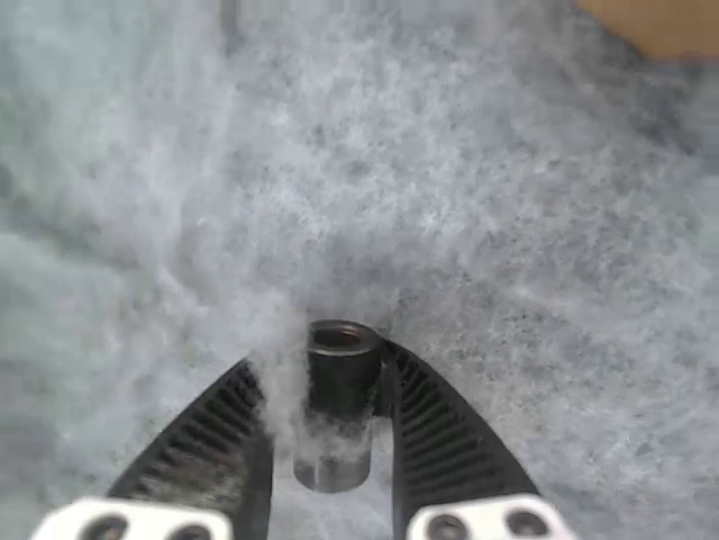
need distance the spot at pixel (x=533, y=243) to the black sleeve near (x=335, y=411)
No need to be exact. Roughly 2 inches
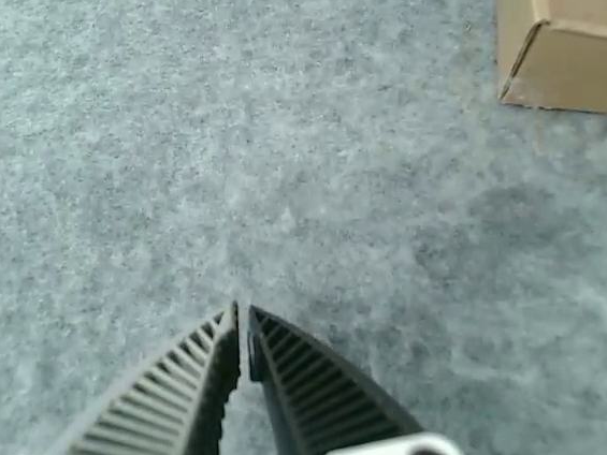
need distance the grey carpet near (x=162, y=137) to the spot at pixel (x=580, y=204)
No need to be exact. Roughly 6 inches
